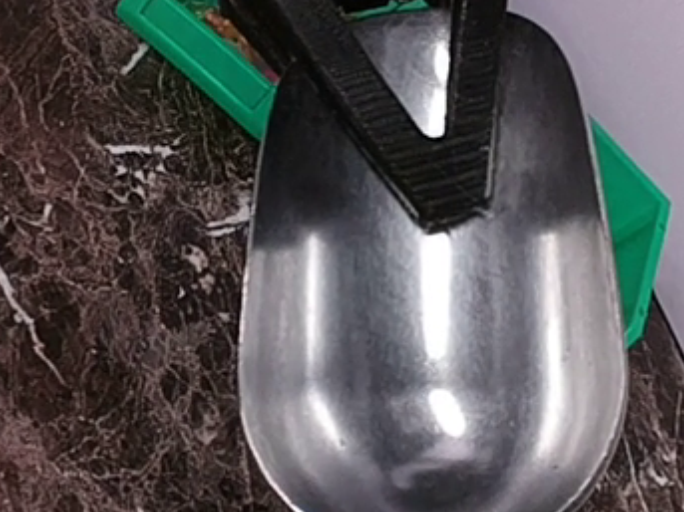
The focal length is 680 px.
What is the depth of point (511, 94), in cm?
14.0
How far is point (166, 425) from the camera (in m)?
0.296
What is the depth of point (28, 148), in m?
0.313
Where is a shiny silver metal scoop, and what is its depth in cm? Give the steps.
Pixel: (433, 379)
Edge pixels: (242, 415), (624, 341)
Size in the image = √((624 − 242)² + (415 − 341)²) = 389 px
Actual size ≈ 6.9 cm
Depth = focal length × actual size ÷ size in the image = 680 × 6.9 ÷ 389 = 12.1 cm
